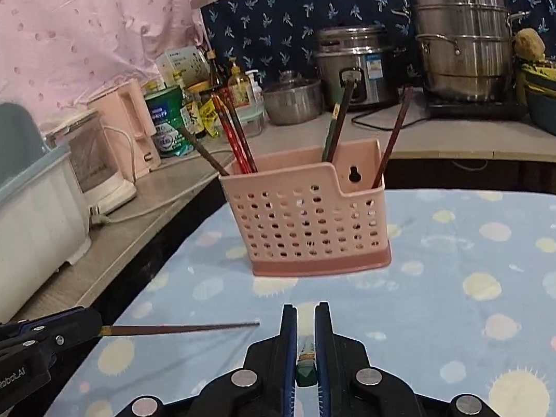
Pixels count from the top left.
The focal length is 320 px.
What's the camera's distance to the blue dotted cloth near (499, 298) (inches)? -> The camera is 12.0 inches from the blue dotted cloth near (499, 298).
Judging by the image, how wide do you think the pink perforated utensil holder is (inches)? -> Approximately 7.1 inches.
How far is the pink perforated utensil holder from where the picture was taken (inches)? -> I'd estimate 14.5 inches.
